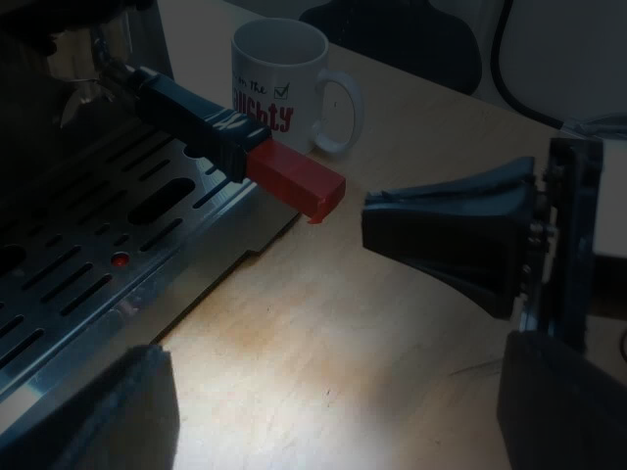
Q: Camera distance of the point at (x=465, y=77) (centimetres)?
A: 103.2
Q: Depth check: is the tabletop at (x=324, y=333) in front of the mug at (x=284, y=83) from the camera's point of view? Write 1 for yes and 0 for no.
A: 1
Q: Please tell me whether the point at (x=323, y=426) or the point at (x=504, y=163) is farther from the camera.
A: point at (x=504, y=163)
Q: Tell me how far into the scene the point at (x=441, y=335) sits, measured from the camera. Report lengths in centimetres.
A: 41.5
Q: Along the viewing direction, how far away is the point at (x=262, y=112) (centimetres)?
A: 49.6
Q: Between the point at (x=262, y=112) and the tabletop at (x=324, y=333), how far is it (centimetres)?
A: 20.1
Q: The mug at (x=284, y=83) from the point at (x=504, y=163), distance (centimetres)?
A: 22.6
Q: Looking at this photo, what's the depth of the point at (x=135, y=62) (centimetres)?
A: 43.1
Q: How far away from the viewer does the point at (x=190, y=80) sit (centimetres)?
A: 60.8
